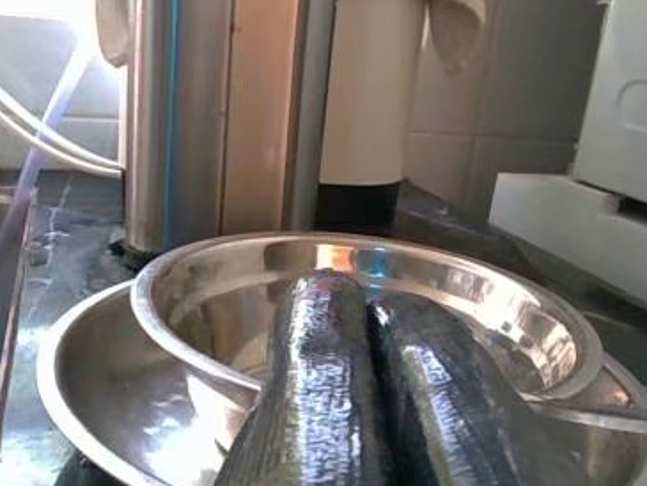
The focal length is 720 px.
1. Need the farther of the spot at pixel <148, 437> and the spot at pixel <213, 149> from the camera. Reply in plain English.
Depth comparison of the spot at pixel <148, 437> and the spot at pixel <213, 149>: the farther is the spot at pixel <213, 149>.
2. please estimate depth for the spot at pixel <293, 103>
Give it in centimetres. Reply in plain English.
The spot at pixel <293, 103> lies at roughly 37.6 cm from the camera.
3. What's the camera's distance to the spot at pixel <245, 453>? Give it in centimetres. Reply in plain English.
The spot at pixel <245, 453> is at a depth of 6.2 cm.
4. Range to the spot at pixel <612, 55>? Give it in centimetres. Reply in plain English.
The photo places the spot at pixel <612, 55> at a depth of 52.5 cm.
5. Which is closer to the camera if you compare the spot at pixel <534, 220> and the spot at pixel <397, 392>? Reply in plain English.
Looking at the spot at pixel <534, 220> and the spot at pixel <397, 392>, what sits nearer the lens is the spot at pixel <397, 392>.
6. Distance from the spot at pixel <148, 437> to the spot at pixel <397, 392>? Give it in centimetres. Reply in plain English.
The straight-line distance between the spot at pixel <397, 392> and the spot at pixel <148, 437> is 15.6 cm.
